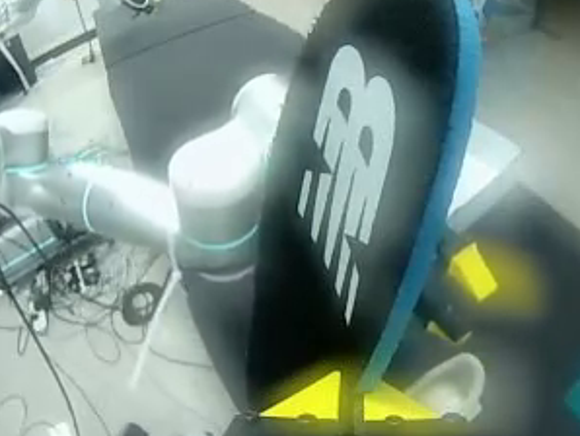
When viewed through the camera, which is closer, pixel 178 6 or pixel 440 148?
pixel 440 148

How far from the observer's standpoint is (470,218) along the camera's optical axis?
2.283 feet

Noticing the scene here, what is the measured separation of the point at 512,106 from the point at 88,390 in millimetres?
2726

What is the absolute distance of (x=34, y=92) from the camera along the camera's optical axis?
3.554 meters

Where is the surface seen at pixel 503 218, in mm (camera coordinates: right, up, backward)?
(409, -1, -718)

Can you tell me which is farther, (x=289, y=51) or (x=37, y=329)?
(x=37, y=329)

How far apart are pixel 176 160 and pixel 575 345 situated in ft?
2.106

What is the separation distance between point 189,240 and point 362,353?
0.370 metres

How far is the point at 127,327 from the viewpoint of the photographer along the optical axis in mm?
1558

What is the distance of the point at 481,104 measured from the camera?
2.280 metres

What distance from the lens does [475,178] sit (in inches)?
26.47

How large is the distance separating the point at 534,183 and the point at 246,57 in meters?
1.500

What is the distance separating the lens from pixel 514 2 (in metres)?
2.885

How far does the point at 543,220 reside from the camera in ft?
2.290

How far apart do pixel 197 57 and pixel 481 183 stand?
110.7 cm

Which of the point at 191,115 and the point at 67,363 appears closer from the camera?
the point at 191,115

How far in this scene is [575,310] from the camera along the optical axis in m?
0.563

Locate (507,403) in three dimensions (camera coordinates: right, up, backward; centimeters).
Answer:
(30.8, -27.6, -49.5)

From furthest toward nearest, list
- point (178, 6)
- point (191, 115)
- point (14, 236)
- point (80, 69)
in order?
point (80, 69), point (178, 6), point (14, 236), point (191, 115)

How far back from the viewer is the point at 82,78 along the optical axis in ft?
11.243

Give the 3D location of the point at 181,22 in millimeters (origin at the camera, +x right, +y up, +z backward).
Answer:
(-520, 880, -1686)

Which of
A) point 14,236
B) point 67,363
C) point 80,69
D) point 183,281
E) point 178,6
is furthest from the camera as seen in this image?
point 80,69

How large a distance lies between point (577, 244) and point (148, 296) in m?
1.547
